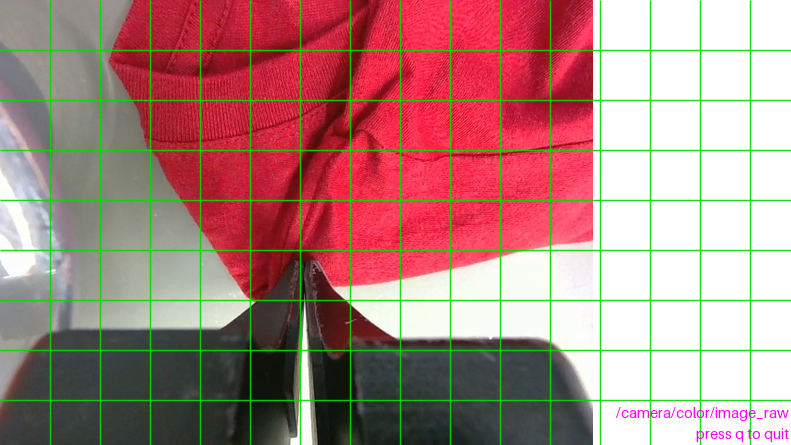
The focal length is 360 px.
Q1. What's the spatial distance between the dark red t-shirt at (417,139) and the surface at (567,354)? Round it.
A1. 0.21 metres

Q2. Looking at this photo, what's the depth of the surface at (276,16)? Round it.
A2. 0.11 metres

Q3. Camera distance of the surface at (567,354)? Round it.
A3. 0.23 metres

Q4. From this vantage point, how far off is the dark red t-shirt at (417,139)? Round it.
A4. 0.13 metres

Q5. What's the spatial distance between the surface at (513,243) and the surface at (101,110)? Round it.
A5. 0.17 metres

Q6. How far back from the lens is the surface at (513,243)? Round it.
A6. 0.16 metres

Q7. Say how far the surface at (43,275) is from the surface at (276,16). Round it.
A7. 0.12 metres

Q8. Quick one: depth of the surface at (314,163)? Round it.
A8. 0.13 metres

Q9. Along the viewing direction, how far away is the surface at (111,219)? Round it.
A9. 0.13 metres

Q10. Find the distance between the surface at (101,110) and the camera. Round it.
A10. 0.11 metres

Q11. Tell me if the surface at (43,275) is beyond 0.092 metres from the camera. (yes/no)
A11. yes

